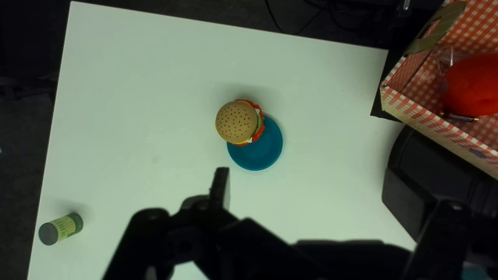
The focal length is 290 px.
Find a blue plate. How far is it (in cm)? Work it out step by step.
Pixel: (255, 156)
Edges: (236, 163), (280, 131)
Span in pixels = sqrt((280 - 236)^2 + (163 - 131)^2) = 54 px
True span ≈ 9.6 cm
Depth = focal length * true span / span in pixels = 290 * 9.6 / 54 = 51.6 cm
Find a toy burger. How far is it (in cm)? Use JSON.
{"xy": [239, 117], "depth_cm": 43.4}
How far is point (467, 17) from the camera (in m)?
0.38
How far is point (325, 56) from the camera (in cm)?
47.1
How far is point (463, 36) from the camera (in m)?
0.40
